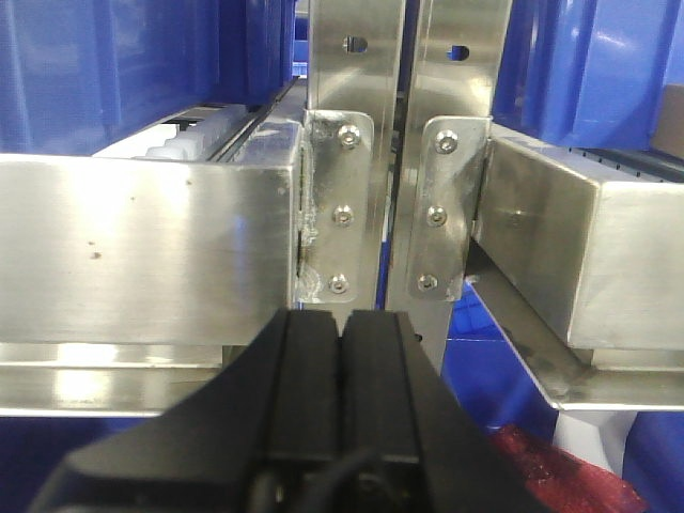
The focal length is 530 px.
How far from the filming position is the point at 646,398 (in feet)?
0.75

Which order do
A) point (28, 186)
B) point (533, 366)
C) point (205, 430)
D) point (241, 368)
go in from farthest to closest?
point (533, 366) → point (28, 186) → point (241, 368) → point (205, 430)

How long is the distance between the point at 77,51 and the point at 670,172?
44.5cm

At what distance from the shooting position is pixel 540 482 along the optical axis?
0.81 meters

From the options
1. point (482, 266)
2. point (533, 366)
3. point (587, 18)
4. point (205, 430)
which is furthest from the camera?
point (587, 18)

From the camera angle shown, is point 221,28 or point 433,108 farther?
point 221,28

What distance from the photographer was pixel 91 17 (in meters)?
0.28

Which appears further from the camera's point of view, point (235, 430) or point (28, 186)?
point (28, 186)

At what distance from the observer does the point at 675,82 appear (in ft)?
1.52

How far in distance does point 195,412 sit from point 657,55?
51.9cm

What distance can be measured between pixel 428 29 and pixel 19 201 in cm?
21.2

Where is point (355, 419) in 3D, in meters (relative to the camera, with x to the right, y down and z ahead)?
(0.004, 0.027, 0.077)

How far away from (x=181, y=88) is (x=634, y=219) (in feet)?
1.22

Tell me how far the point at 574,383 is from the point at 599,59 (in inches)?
12.89

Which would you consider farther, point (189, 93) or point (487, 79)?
point (189, 93)

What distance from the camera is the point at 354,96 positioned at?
26.8 cm

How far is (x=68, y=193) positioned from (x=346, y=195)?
16.8 cm

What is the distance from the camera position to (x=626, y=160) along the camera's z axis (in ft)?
1.50

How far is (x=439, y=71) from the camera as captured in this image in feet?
0.95

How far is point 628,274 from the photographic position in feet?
0.65

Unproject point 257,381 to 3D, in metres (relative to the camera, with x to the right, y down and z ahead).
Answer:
(-0.012, 0.024, 0.084)

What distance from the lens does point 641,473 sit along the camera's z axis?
798mm

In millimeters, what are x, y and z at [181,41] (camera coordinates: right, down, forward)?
(-128, -166, 459)
